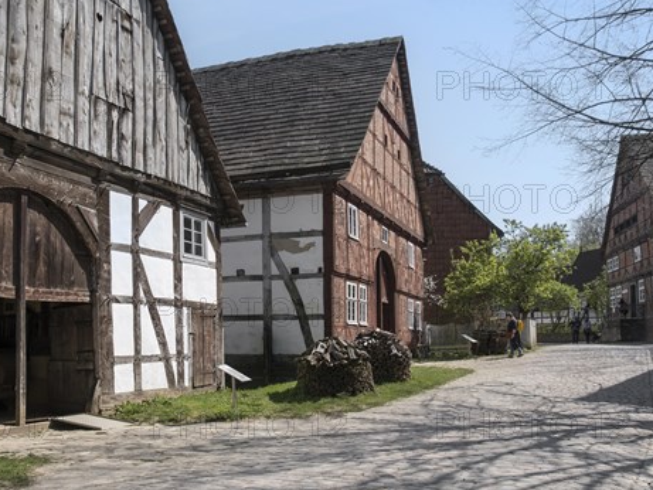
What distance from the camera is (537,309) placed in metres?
51.1

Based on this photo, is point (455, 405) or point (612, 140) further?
point (455, 405)

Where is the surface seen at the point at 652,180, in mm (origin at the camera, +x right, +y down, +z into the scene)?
(5438, -1079, 13309)

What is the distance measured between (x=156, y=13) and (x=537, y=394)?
11066 millimetres

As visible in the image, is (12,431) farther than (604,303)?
No

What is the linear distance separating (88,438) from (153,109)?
6895 mm

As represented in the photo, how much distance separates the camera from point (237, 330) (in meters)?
21.4

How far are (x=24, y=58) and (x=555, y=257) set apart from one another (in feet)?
107

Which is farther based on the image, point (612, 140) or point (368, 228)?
point (368, 228)

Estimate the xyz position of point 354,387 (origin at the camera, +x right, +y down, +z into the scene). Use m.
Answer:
(0.56, 2.81, 15.51)

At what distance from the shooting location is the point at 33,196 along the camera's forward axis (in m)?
12.5

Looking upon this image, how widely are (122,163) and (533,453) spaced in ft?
29.1

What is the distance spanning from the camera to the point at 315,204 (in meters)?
21.0

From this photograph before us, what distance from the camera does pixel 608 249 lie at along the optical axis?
207 ft

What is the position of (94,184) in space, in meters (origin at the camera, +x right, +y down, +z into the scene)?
(-4.19, -1.09, 13.91)

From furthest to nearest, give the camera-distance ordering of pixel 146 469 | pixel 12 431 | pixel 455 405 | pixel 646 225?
1. pixel 646 225
2. pixel 455 405
3. pixel 12 431
4. pixel 146 469

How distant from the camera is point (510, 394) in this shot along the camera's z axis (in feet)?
53.2

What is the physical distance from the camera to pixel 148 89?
1536 centimetres

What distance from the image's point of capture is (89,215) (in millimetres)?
13736

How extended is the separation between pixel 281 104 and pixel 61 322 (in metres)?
12.8

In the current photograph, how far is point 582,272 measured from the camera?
77.3 m

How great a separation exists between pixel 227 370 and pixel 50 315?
3542 millimetres

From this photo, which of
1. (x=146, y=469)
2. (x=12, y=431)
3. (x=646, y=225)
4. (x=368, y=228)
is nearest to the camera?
(x=146, y=469)
